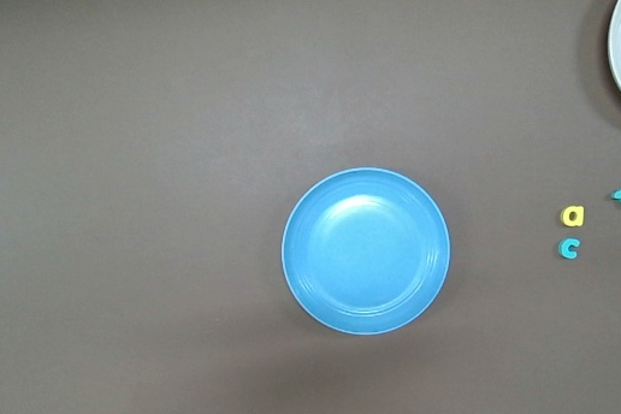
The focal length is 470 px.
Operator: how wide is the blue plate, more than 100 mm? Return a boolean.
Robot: True
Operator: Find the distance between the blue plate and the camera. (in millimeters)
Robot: About 565 mm
